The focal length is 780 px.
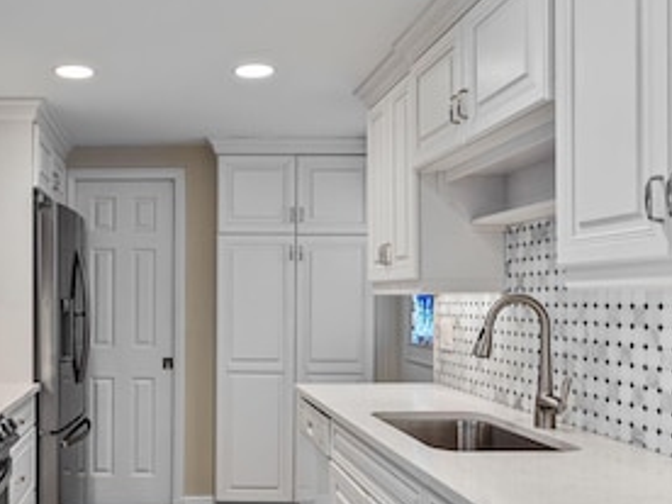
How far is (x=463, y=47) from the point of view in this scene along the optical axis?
2.52m

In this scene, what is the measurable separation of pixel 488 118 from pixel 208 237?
272 cm

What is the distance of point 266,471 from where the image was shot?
453 centimetres

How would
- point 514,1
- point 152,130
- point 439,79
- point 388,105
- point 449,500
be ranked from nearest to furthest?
1. point 449,500
2. point 514,1
3. point 439,79
4. point 388,105
5. point 152,130

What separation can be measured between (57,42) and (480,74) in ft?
4.91

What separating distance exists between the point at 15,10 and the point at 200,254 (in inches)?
96.7

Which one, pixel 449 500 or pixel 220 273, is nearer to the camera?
pixel 449 500

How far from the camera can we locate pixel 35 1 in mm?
2369

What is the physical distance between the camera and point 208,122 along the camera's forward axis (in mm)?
4187

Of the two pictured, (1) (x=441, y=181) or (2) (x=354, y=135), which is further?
(2) (x=354, y=135)

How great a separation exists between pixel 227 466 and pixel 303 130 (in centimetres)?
200

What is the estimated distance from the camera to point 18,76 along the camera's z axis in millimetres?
3141

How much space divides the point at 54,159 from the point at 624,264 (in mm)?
3257

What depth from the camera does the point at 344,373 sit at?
15.2ft

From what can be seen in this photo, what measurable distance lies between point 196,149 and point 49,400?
75.5 inches

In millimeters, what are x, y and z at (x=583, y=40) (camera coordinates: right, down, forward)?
(524, -462, 1886)

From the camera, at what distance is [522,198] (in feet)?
9.44

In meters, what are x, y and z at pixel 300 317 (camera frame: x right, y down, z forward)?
(-0.23, 0.39, 4.62)

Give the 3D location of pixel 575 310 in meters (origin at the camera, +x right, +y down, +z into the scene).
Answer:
(0.69, 0.18, 2.51)

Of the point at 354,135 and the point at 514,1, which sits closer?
the point at 514,1

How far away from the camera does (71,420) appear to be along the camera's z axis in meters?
3.81

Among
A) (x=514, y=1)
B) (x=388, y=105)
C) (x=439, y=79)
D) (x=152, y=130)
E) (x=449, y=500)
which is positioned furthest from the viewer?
(x=152, y=130)

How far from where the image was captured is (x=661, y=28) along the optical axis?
1604 mm
